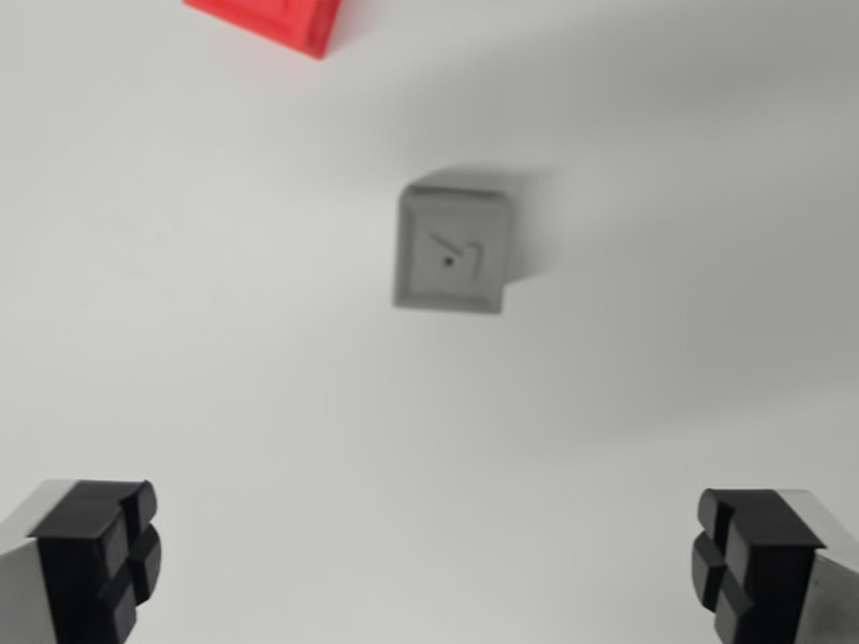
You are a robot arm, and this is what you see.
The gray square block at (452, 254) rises 5.2 cm from the table.
